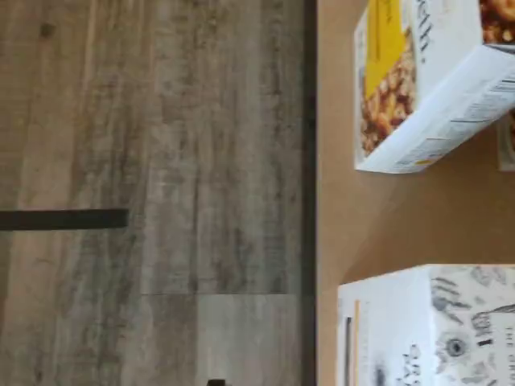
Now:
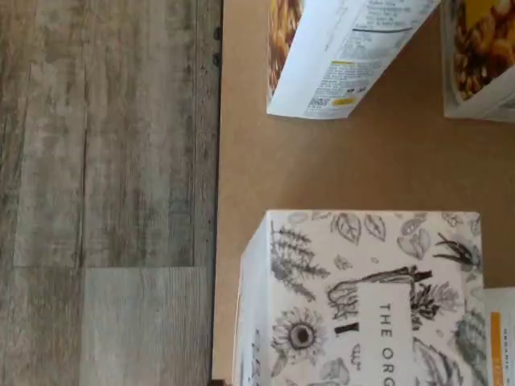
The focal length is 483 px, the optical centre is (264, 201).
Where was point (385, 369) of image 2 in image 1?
[510, 368]
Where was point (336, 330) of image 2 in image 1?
[478, 343]
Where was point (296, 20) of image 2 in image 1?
[406, 113]
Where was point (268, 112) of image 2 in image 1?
[356, 168]
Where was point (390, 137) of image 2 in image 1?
[457, 188]
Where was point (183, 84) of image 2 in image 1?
[273, 140]
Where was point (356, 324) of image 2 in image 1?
[491, 340]
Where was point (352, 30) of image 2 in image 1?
[450, 121]
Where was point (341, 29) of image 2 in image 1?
[441, 120]
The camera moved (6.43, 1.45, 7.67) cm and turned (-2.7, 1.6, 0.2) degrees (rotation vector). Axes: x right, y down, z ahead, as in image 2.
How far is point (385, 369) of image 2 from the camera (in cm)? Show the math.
Match in image 1: (510, 368)
Lens distortion: small
Corrected for the turn = (510, 368) rotated by (2.7, -1.6, -0.2) degrees = (490, 340)
Parallax in x = 490 - 385 = 105 px
Pixels from centre = 490 - 264 = 226 px
Depth = (focal length * move right - pixels from centre * move ahead) / parallax = (483 * 6.43 - 226 * 7.67) / 105 = (3105.69 - 1733.42) / 105 = 1372.27 / 105 = 13.1 cm
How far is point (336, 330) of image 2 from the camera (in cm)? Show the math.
Match in image 1: (478, 343)
Lens distortion: small
Corrected for the turn = (478, 343) rotated by (2.7, -1.6, -0.2) degrees = (460, 316)
Parallax in x = 460 - 336 = 124 px
Pixels from centre = 460 - 264 = 196 px
Depth = (focal length * move right - pixels from centre * move ahead) / parallax = (483 * 6.43 - 196 * 7.67) / 124 = (3105.69 - 1503.32) / 124 = 1602.37 / 124 = 12.9 cm
